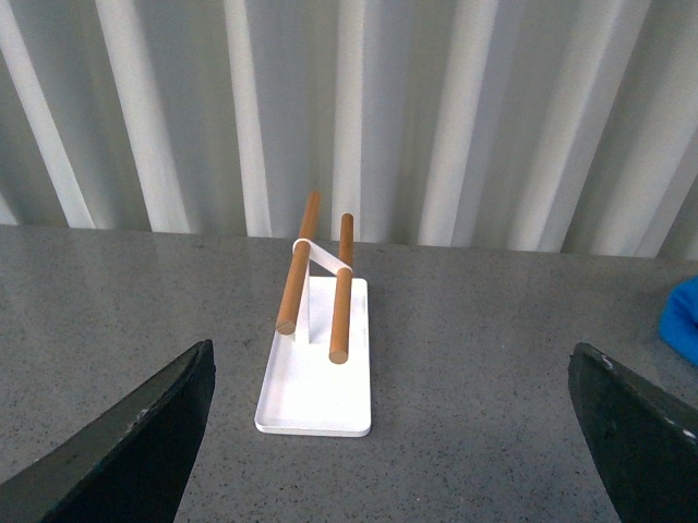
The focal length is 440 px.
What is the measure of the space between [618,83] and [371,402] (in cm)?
53.4

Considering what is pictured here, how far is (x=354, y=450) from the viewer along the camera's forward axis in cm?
38.9

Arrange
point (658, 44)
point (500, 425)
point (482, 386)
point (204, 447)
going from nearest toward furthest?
point (204, 447) → point (500, 425) → point (482, 386) → point (658, 44)

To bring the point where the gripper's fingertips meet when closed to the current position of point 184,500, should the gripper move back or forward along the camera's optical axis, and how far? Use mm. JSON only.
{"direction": "forward", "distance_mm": 243}

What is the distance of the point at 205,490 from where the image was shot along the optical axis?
1.155ft

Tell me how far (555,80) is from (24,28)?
0.691 metres

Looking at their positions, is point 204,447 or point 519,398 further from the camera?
point 519,398

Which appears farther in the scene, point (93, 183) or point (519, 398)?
point (93, 183)

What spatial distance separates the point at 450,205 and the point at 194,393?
62.8 centimetres

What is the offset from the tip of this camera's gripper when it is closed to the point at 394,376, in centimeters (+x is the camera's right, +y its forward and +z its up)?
(4.0, 36.5, -9.5)

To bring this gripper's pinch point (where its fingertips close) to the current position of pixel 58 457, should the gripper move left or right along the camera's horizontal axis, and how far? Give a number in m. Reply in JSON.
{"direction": "left", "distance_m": 0.052}

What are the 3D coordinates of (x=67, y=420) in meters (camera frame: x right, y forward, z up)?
(-0.264, 0.404, -0.142)

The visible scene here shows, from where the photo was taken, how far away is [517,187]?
686mm

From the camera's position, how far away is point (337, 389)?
0.445m

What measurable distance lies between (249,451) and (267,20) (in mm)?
495

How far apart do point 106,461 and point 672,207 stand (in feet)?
2.715

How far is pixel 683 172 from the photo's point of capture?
0.640m

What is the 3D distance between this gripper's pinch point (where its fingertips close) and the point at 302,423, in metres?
0.337

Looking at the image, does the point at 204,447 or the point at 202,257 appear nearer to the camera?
the point at 204,447

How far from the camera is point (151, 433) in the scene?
2.86 inches

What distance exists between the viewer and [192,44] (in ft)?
1.896

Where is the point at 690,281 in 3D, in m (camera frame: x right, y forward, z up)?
(0.426, 0.537, -0.017)

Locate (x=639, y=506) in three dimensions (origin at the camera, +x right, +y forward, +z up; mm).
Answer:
(53, 79, -43)

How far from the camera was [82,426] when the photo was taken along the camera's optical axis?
0.399m

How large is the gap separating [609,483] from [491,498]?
31.4cm

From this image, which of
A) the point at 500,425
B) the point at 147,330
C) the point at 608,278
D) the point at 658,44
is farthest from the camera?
the point at 608,278

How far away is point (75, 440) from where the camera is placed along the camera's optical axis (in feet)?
0.221
